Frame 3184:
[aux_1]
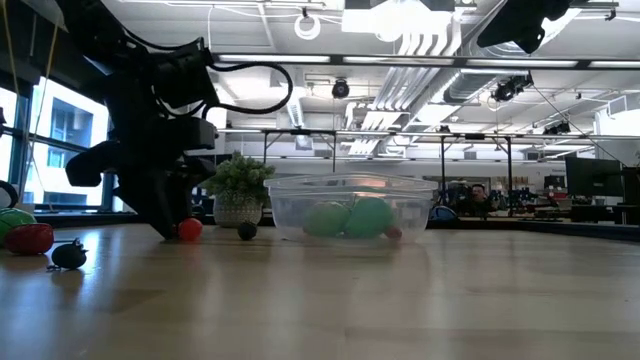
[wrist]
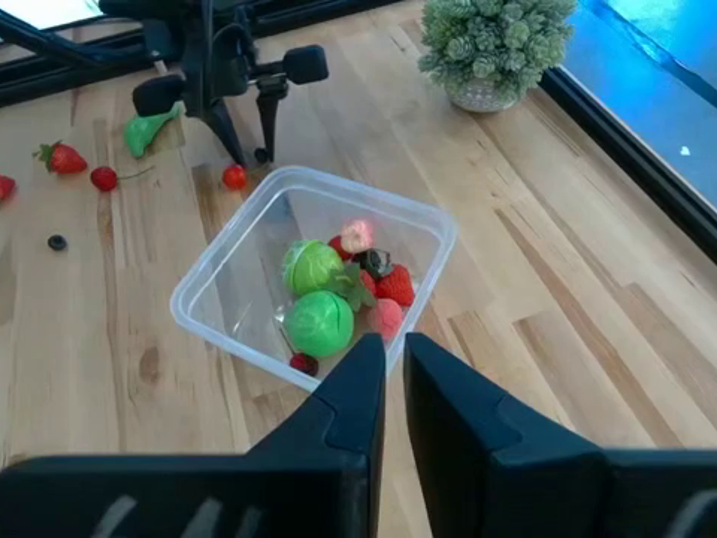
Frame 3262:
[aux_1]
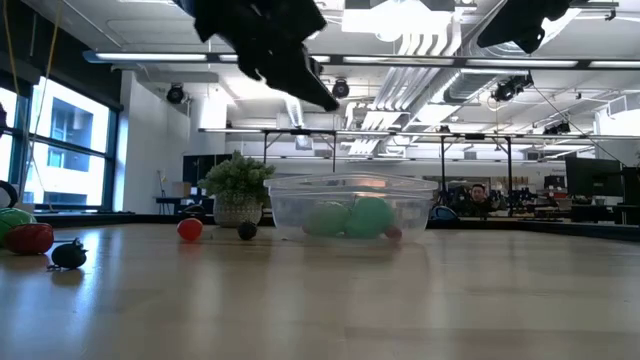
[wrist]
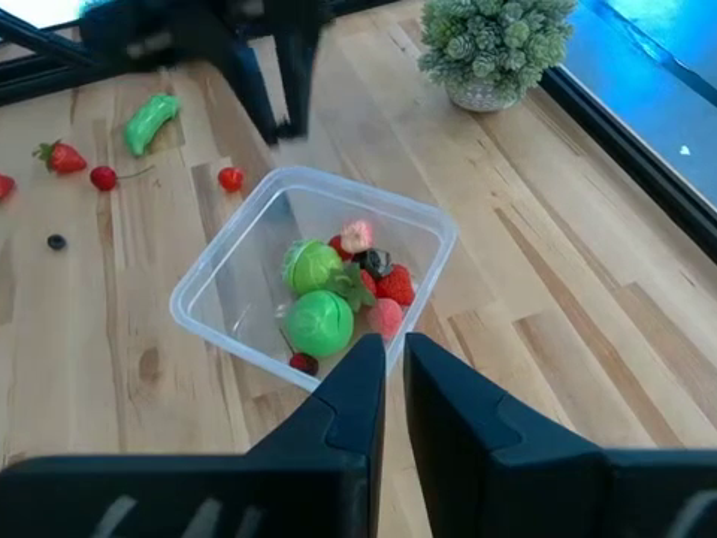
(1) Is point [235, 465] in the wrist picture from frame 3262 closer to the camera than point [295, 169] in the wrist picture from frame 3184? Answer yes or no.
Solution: Yes
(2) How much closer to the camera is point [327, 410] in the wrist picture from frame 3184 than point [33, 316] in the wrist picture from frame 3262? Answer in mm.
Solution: 363
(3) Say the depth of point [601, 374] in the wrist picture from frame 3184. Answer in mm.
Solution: 377
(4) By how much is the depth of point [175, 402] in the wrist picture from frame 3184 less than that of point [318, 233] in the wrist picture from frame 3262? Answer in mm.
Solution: 88
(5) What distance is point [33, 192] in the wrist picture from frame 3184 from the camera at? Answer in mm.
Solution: 533
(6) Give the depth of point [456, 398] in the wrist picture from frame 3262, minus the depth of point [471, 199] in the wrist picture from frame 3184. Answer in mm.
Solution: -417
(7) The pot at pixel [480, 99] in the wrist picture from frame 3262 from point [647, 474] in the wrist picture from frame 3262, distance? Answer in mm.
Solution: 555
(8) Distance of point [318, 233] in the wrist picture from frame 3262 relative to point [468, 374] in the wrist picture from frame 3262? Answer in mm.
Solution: 390
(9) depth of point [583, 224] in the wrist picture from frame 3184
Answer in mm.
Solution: 464
